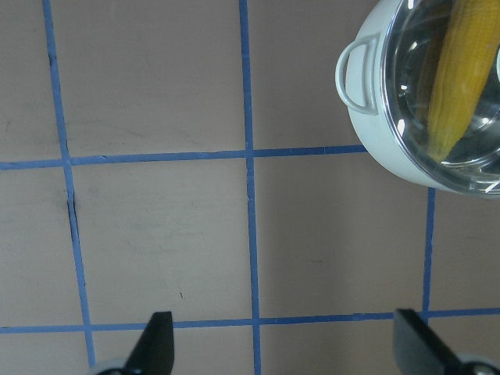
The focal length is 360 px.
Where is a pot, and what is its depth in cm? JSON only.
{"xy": [391, 58], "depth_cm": 32.9}
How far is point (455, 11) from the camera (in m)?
0.37
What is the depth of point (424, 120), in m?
0.39
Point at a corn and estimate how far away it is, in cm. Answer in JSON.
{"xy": [471, 42], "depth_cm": 36.2}
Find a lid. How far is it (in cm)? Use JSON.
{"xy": [440, 72], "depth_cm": 38.6}
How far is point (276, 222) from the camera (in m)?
0.49
